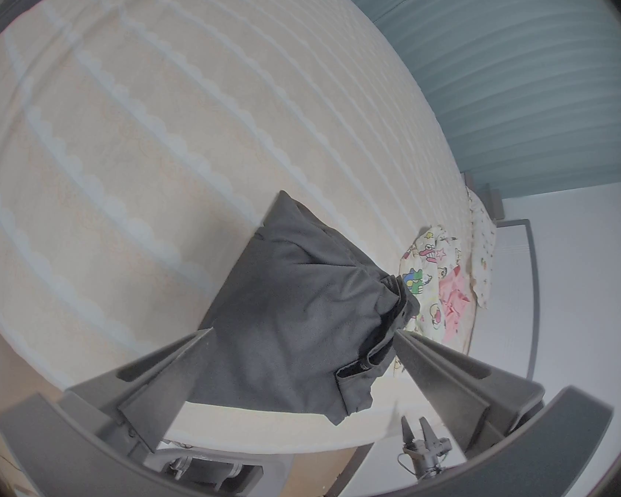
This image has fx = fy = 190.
Q: How far would I have to move to get from the surface at column 148, row 142 to the surface at column 172, row 129 in a straight line?
A: 2.5cm
Q: which is deeper the surface at column 365, row 254 or the surface at column 148, row 142
A: the surface at column 365, row 254
Q: Pick the farther one: the surface at column 320, row 66 or the surface at column 172, row 129.
A: the surface at column 320, row 66
Q: How much more depth does the surface at column 318, row 100 have than the surface at column 141, row 288?
A: 13.0cm
Q: What distance is the surface at column 409, row 226 from the camera at?
A: 40.0cm
